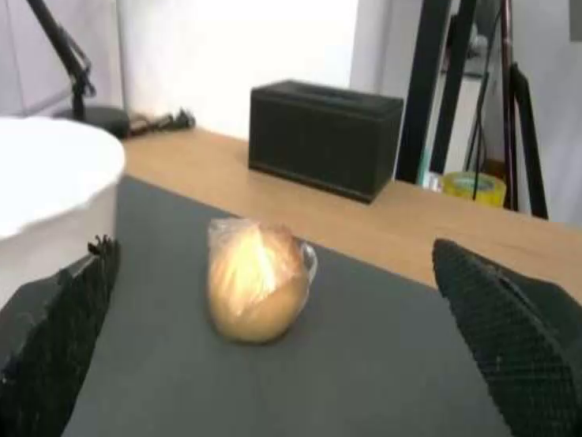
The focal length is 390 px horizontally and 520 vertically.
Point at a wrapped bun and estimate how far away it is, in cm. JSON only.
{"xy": [257, 280], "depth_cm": 28.0}
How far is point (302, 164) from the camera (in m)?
0.565
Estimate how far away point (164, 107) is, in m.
0.850
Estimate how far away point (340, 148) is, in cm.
52.7
